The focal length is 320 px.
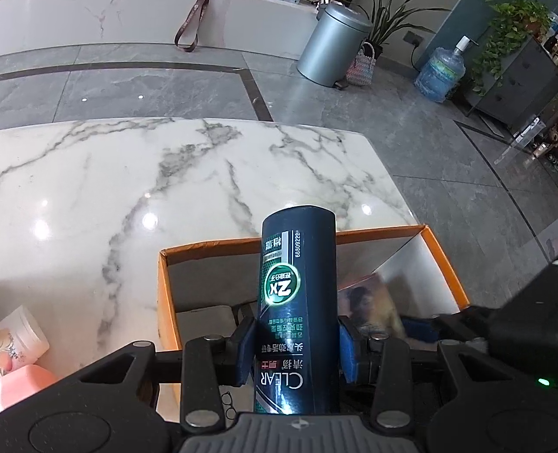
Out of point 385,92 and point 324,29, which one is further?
point 385,92

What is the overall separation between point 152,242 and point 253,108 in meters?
1.018

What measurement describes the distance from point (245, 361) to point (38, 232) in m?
0.265

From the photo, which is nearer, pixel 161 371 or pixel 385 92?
pixel 161 371

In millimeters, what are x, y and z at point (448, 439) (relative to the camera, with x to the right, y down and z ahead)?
(32, 40, 45)

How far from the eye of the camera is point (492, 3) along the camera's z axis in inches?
60.05

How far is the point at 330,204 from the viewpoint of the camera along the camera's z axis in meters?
0.402

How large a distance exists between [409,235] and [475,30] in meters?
2.568

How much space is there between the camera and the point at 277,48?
1496 mm

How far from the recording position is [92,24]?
1048mm

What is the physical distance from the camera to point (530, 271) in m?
1.324

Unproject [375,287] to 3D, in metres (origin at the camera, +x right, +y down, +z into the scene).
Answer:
(0.075, 0.047, 0.241)

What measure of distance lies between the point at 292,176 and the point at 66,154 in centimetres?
28.0

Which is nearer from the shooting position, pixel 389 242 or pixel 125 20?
pixel 389 242

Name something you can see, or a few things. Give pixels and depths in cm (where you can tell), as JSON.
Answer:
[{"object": "white marble table", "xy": [123, 182], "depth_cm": 31.4}, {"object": "orange-rimmed white box", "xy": [163, 287], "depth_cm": 15.6}, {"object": "dark blue CLEAR shampoo bottle", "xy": [296, 299]}, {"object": "picture box", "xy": [370, 304], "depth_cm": 23.3}, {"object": "peach tube", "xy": [5, 352]}, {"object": "pink bottle", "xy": [15, 391]}]

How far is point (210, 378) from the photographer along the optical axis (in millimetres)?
75

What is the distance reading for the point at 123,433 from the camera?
0.049 metres

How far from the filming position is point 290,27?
4.634 feet
